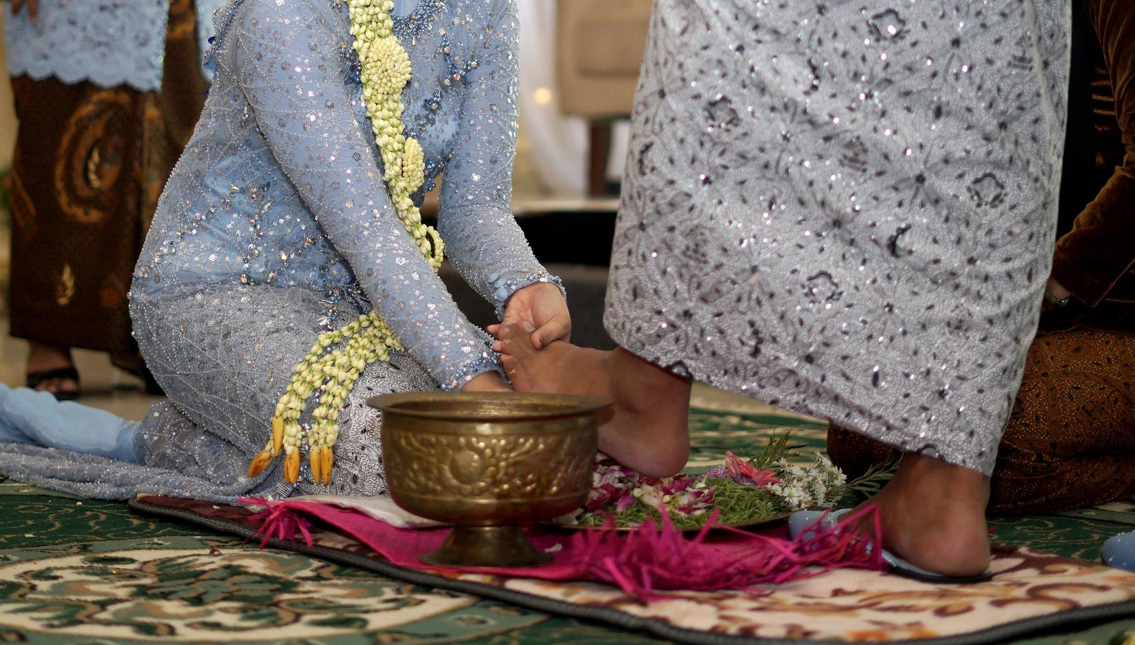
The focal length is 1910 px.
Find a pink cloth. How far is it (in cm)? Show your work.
Location: (611, 549)
Endpoints: (261, 532), (883, 568)
Size in pixels = sqrt((883 - 261)**2 + (568 - 532)**2) = 623 px
True size ~ 63.6 cm
Distance = focal length * true size / size in pixels = 1910 * 63.6 / 623 = 195.0 cm
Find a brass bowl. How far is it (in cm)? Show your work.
Location: (487, 466)
Endpoints: (385, 464), (592, 466)
Size in pixels = sqrt((592 - 385)**2 + (466 - 464)**2) = 207 px
True size ~ 20.4 cm
Distance = focal length * true size / size in pixels = 1910 * 20.4 / 207 = 188.2 cm
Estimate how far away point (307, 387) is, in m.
2.26
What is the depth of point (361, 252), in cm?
219.1
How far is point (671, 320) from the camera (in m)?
2.00
